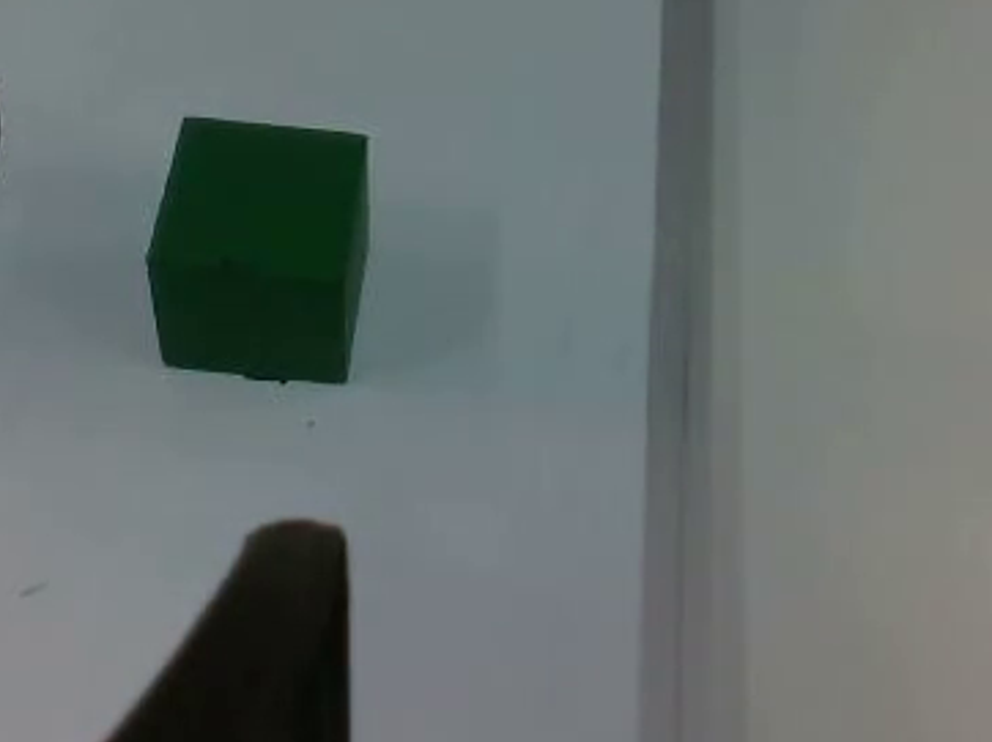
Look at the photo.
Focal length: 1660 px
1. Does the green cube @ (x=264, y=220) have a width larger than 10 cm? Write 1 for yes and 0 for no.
0
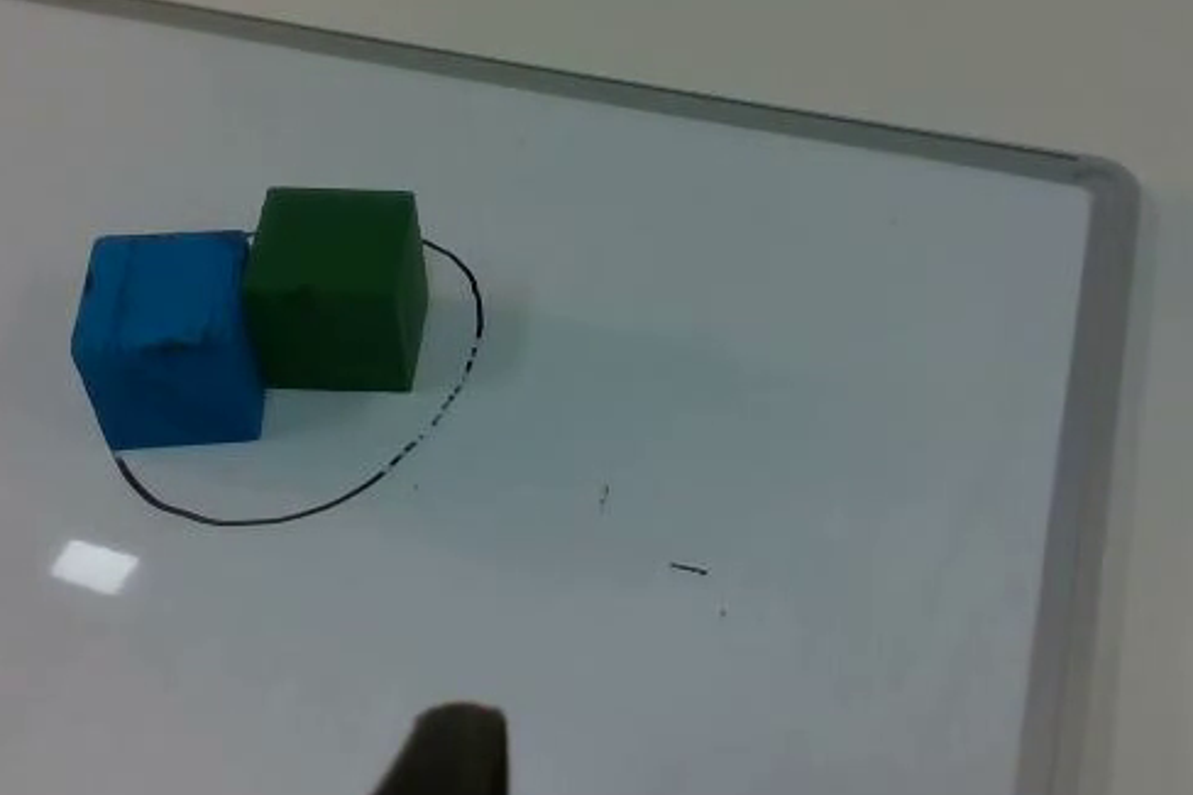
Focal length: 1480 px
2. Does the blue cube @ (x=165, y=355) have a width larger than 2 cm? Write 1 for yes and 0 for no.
1
